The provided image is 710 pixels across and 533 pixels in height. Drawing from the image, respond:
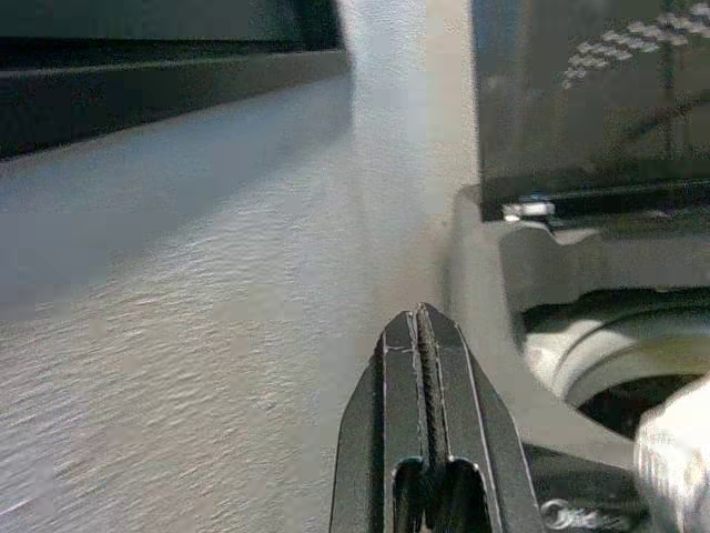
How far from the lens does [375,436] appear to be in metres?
0.075

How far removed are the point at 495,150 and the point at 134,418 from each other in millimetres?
401

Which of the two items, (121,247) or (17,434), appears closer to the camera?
(17,434)

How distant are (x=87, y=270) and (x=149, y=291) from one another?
0.037 meters

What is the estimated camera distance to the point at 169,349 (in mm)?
217

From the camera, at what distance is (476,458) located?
0.223ft

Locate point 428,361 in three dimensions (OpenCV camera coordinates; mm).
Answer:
(13, 18, 84)

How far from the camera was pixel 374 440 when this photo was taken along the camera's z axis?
0.243 ft

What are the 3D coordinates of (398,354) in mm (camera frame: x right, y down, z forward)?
(8, 17, 86)

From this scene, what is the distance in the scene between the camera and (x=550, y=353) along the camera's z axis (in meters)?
0.494

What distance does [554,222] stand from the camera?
0.469m

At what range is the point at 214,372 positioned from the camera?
9.98 inches

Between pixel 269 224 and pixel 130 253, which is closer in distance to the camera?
pixel 130 253

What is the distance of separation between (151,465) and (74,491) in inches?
1.65

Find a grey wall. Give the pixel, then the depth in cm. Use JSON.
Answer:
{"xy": [223, 334], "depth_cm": 26.5}

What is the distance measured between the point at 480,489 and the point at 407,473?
0.011m

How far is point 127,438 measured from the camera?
0.617 ft

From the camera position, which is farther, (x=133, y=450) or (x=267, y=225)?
(x=267, y=225)
